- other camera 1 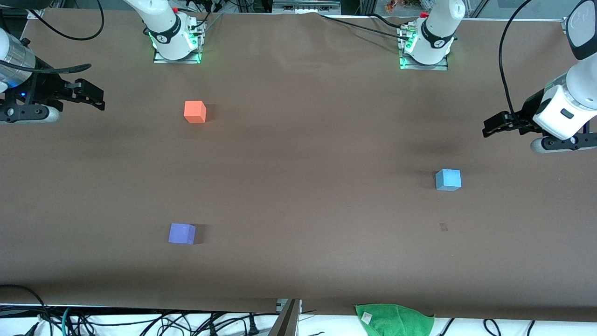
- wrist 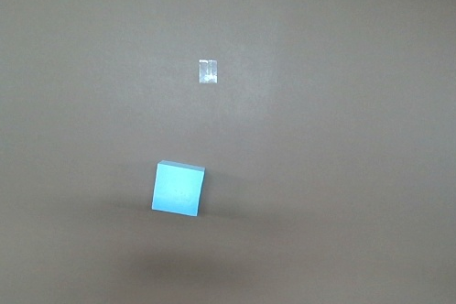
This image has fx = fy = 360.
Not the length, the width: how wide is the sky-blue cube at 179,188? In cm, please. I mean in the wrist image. 6.0
